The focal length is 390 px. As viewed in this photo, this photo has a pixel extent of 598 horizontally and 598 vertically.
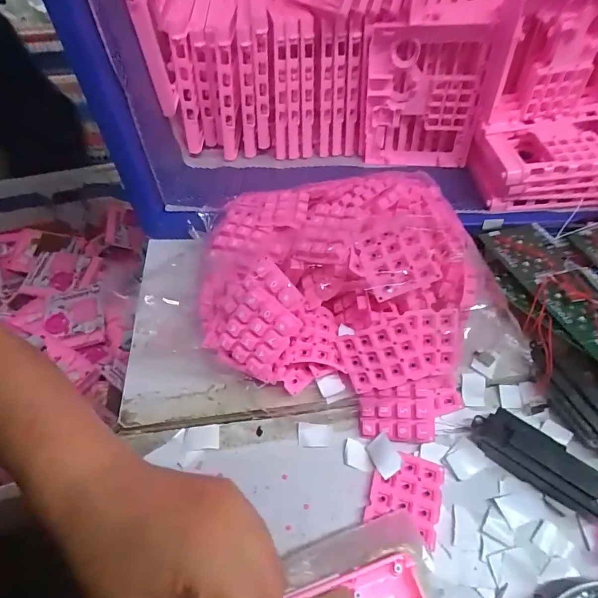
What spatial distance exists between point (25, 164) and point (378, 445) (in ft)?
5.29

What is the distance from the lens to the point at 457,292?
1.076 feet

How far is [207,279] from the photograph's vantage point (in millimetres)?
344

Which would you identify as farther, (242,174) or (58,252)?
(58,252)

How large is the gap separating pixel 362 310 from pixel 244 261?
0.357 ft

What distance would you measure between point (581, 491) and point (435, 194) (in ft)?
0.83

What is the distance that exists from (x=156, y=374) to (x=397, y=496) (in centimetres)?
22.4

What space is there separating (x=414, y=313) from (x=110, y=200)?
102.7 centimetres

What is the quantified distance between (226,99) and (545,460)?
0.50 meters

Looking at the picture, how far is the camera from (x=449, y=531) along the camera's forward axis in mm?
282

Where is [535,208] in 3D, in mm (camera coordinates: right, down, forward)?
(273, -105, 454)

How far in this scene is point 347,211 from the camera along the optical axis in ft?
1.10

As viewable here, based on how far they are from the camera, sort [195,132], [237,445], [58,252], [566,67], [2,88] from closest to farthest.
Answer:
[237,445]
[566,67]
[195,132]
[58,252]
[2,88]

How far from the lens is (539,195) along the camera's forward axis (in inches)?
17.37

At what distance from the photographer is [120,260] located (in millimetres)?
1091

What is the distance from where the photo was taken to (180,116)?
498 mm

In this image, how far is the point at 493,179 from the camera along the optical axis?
22.43 inches

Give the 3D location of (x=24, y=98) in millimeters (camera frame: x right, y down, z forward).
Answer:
(-895, -655, 1280)

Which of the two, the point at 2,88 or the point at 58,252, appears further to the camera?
the point at 2,88

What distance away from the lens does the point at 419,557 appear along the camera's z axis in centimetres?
25.0

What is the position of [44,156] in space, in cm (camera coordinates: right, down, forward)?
(-91.1, -51.2, 140.9)

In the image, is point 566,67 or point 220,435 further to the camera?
point 566,67

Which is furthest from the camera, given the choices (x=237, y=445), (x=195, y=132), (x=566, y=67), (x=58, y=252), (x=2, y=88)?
(x=2, y=88)
